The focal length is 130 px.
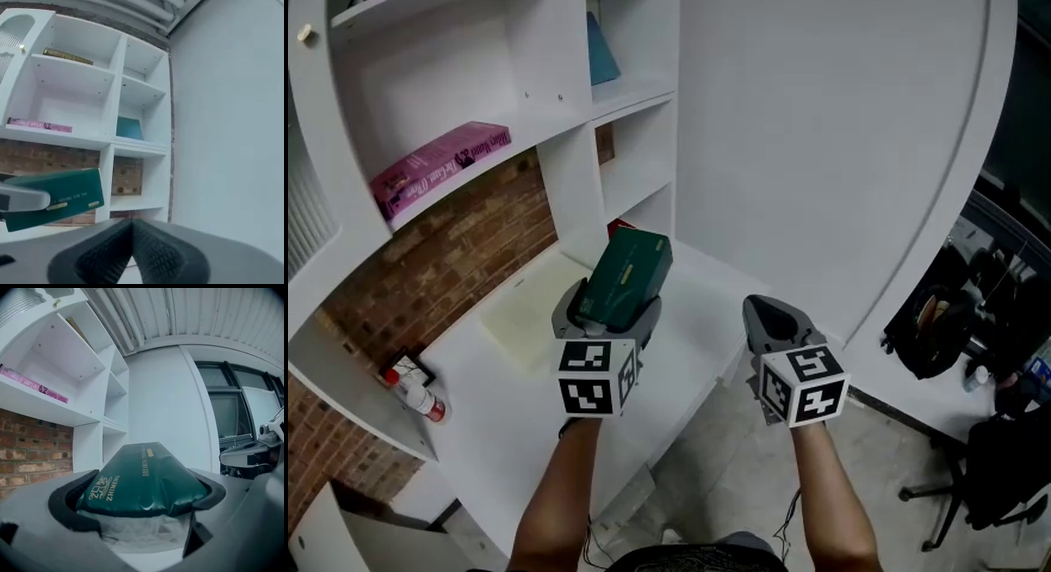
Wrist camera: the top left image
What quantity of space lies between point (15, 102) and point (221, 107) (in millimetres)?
1051

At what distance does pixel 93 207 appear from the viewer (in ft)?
0.633

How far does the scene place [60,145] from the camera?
0.677 metres

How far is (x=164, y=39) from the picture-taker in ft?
4.378

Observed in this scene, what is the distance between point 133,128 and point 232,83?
666 millimetres

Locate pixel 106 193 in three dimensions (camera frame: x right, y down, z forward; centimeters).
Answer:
(-13.0, 19.5, 46.7)

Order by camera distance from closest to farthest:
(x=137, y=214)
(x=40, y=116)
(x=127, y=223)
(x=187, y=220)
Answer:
(x=127, y=223), (x=40, y=116), (x=137, y=214), (x=187, y=220)

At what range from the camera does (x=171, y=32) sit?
1.332m

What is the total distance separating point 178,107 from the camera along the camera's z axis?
111.9 cm

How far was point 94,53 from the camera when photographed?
0.764 metres

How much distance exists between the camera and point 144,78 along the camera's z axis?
967 mm

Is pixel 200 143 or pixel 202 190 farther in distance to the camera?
pixel 200 143

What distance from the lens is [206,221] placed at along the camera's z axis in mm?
709

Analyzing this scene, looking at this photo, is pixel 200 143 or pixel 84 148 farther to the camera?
pixel 200 143

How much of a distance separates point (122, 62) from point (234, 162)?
0.779 metres

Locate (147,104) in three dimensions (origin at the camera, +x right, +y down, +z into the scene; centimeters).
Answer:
(3.8, -23.8, 83.3)

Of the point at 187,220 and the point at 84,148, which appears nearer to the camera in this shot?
the point at 84,148

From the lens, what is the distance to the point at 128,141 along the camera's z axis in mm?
546

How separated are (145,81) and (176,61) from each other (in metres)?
0.542

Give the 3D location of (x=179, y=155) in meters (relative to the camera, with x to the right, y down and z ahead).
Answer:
(0.296, 0.105, 1.033)

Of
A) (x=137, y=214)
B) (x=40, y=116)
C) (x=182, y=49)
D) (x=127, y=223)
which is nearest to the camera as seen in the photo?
(x=127, y=223)

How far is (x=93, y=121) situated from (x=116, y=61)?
34.8 centimetres

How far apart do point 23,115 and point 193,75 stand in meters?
1.171
